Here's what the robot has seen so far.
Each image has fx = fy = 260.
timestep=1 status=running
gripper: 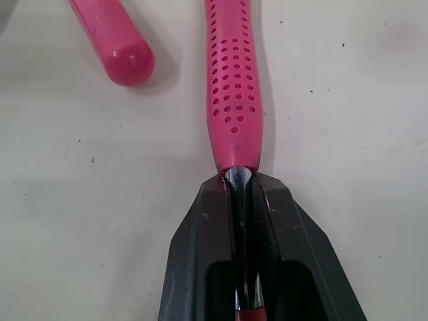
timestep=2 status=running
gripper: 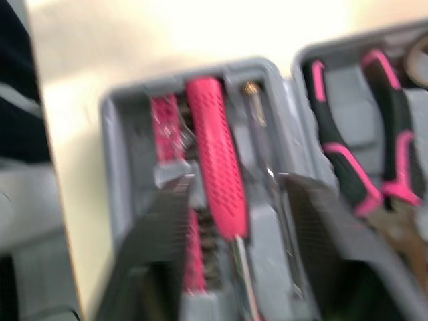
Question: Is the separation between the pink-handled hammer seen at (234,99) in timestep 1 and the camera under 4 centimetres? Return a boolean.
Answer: false

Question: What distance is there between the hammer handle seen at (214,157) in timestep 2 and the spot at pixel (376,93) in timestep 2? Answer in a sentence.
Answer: The distance from the hammer handle seen at (214,157) in timestep 2 to the spot at pixel (376,93) in timestep 2 is 10.7 centimetres.

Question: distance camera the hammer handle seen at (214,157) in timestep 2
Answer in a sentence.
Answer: Along the camera's viewing axis, the hammer handle seen at (214,157) in timestep 2 is 15.0 centimetres out.

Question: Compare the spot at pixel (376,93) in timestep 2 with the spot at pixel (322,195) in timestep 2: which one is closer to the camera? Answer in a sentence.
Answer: Between the spot at pixel (322,195) in timestep 2 and the spot at pixel (376,93) in timestep 2, the nearer to the camera turns out to be the spot at pixel (322,195) in timestep 2.

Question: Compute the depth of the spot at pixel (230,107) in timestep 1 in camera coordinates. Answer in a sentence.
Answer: From the look of it, the spot at pixel (230,107) in timestep 1 is 9.7 centimetres from the camera.

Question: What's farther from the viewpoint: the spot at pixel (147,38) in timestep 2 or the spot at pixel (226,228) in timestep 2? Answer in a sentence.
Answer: For the spot at pixel (147,38) in timestep 2 versus the spot at pixel (226,228) in timestep 2, the deeper object is the spot at pixel (147,38) in timestep 2.

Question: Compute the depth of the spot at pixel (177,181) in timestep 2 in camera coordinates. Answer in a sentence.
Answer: From the lens, the spot at pixel (177,181) in timestep 2 is about 9.2 centimetres away.

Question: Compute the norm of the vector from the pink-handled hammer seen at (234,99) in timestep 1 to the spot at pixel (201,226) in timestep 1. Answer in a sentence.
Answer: The distance from the pink-handled hammer seen at (234,99) in timestep 1 to the spot at pixel (201,226) in timestep 1 is 5.2 centimetres.

